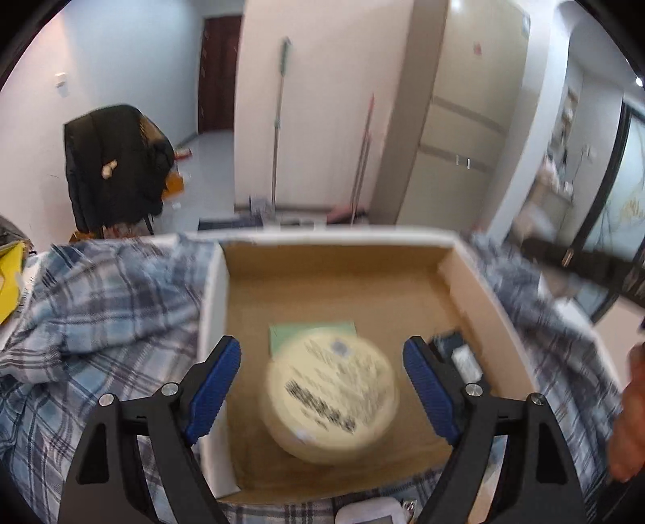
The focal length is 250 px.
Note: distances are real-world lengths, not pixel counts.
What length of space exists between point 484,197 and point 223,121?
380.8cm

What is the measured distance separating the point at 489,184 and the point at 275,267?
1421 mm

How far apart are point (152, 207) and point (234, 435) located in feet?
4.669

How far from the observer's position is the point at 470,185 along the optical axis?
1.112 metres

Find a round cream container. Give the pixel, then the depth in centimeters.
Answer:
[331,395], 10.2 centimeters

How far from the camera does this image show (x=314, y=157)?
142.3 centimetres

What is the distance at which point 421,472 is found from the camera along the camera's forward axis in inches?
4.68

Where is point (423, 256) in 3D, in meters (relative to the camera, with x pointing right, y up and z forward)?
(0.107, 0.017, 0.245)

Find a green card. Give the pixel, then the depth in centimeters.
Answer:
[281, 336], 18.1 centimeters

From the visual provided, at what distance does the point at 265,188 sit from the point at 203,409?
63.89 inches

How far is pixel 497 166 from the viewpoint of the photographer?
1.021 m

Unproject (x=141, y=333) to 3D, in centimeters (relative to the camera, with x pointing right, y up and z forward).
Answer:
(-15.1, -5.2, 16.2)

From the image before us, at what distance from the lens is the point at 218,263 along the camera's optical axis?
17.9 cm

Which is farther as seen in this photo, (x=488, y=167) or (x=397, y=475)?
(x=488, y=167)

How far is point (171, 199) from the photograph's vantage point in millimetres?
1707

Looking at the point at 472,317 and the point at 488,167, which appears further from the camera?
the point at 488,167

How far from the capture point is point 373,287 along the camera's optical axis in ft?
0.771

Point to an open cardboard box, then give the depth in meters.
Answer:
(335, 262), 0.227 meters

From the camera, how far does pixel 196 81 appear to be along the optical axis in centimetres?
261.3

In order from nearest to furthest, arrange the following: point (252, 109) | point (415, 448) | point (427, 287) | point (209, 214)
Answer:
point (415, 448) < point (427, 287) < point (252, 109) < point (209, 214)
